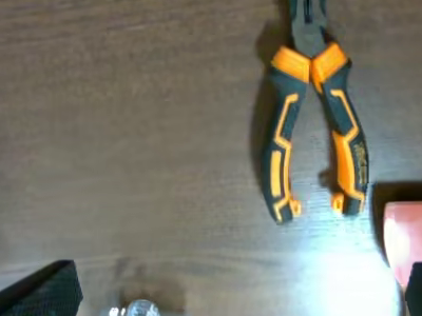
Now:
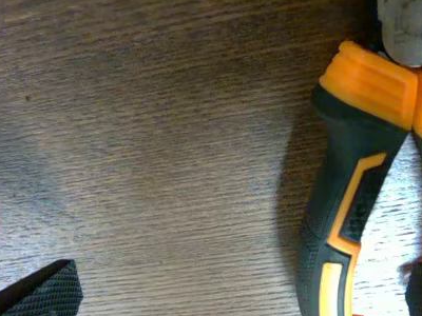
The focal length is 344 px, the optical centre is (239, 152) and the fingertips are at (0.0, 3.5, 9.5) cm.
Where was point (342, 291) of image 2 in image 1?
[282, 169]
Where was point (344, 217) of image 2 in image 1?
[282, 126]
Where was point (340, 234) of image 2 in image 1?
[279, 135]
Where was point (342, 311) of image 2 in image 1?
[282, 181]
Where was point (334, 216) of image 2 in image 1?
[277, 126]
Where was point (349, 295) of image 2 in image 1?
[286, 173]
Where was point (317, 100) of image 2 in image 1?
[268, 70]
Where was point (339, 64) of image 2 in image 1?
[278, 55]
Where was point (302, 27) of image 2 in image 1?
[262, 40]
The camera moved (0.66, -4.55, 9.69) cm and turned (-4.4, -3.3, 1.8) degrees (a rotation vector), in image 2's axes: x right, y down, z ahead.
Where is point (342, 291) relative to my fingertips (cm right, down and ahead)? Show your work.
Same point in image 1: (282, 169)
Lens distortion: small
Without the rotation = (282, 169) rotated by (4.4, 3.3, -1.8) degrees = (302, 141)
Parallax in y = 141 − 291 = -150 px
Pixels from centre = 141 − 152 = -11 px
Depth = (focal length × move down − pixels from centre × move ahead) ÷ parallax = (344 × (-4.55) − (-11) × 9.69) ÷ (-150) = (-1565.2 − (-106.59)) ÷ (-150) = -1458.61 ÷ (-150) = 9.7 cm
Right of the camera = (x − centre x) × depth ÷ focal length = (342 − 239) × 9.7 ÷ 344 = 2.9 cm
Down from the camera = (y − centre y) × depth ÷ focal length = (291 − 152) × 9.7 ÷ 344 = 3.9 cm
From the fingertips = (right, down, depth) − fingertips = (2.9, 3.9, 9.7) − (0.0, 3.5, 9.5) = (2.9, 0.4, 0.2) cm
Would closing now pinch that exact spot? maybe
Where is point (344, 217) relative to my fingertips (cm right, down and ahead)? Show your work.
Same point in image 1: (282, 126)
Lens distortion: small
Without the rotation = (282, 126) rotated by (4.4, 3.3, -1.8) degrees = (302, 97)
Parallax in y = 97 − 217 = -120 px
Pixels from centre = 97 − 152 = -55 px
Depth = (focal length × move down − pixels from centre × move ahead) ÷ parallax = (344 × (-4.55) − (-55) × 9.69) ÷ (-120) = (-1565.2 − (-532.95)) ÷ (-120) = -1032.25 ÷ (-120) = 8.6 cm
Right of the camera = (x − centre x) × depth ÷ focal length = (344 − 239) × 8.6 ÷ 344 = 2.6 cm
Down from the camera = (y − centre y) × depth ÷ focal length = (217 − 152) × 8.6 ÷ 344 = 1.6 cm
From the fingertips = (right, down, depth) − fingertips = (2.6, 1.6, 8.6) − (0.0, 3.5, 9.5) = (2.6, -1.9, -0.9) cm
Would closing now pinch that exact spot? no
